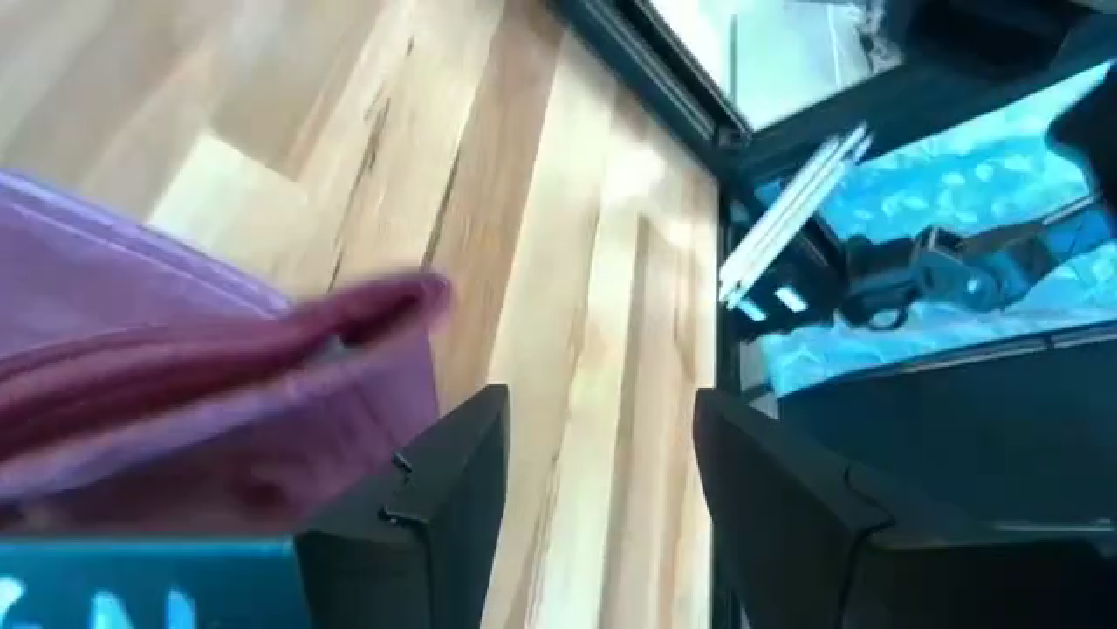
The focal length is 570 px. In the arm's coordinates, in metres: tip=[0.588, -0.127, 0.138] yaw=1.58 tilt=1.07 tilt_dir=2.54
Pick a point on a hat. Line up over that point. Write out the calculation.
Hat: pixel (175, 393)
Spot straight below the gripper: (330, 492)
Offset right in the picture ≈ -0.053 m
Offset up in the picture ≈ 0.018 m
Picture right, in the arm's axes = (cos(yaw), sin(yaw)) = (cos(1.58), sin(1.58)) = (-0.009, 1.000)
Picture up, in the arm's axes = (-sin(yaw), cos(yaw)) = (-1.000, -0.009)
Move = offset right * picture right + offset up * picture up = -0.053 * (-0.009, 1.000) + 0.018 * (-1.000, -0.009) = (-0.018, -0.053) m
Target = tip + move = (0.588, -0.127) + (-0.018, -0.053) = (0.570, -0.180) m
Length of the move = sqrt((-0.018)^2 + (-0.053)^2) = 0.056 m
Lined up before moving (within 0.02 m)? 0.056 >= 0.02, so no
